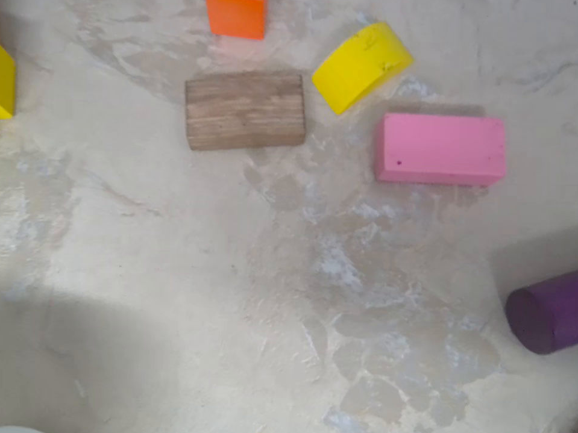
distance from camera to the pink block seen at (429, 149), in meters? 0.20 meters
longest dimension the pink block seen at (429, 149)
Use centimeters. 6 centimeters
